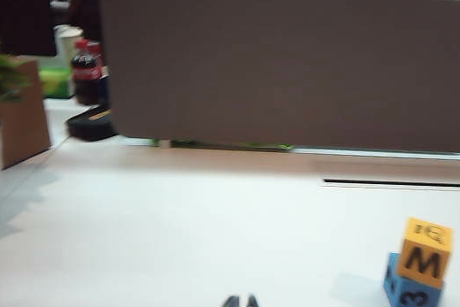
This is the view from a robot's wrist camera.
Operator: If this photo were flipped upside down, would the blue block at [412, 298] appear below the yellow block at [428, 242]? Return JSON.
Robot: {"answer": "no"}
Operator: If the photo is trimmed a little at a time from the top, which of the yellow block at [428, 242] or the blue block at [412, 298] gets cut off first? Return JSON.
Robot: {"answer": "the yellow block"}
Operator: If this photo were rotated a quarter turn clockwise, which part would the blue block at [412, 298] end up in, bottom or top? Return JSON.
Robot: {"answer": "bottom"}
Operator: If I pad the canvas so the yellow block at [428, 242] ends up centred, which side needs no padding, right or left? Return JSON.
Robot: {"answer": "left"}
